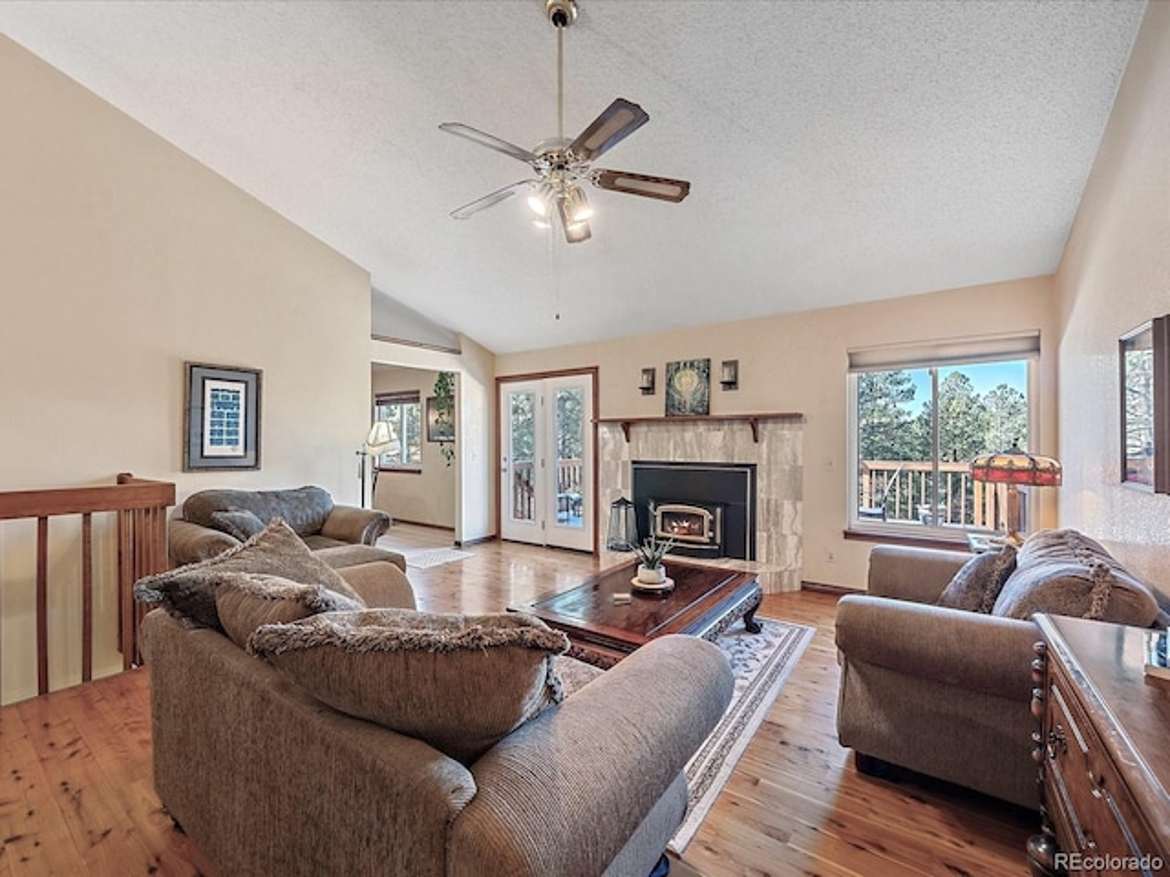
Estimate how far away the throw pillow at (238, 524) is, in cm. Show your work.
Endpoints: (215, 511), (258, 534)
Physical size ≈ 29.9 cm
Apparent size = √((258 − 215)² + (534 − 511)²) = 49 px
Focal length ≈ 520 px
Depth = focal length × physical size ÷ apparent size = 520 × 29.9 ÷ 49 = 317.3 cm
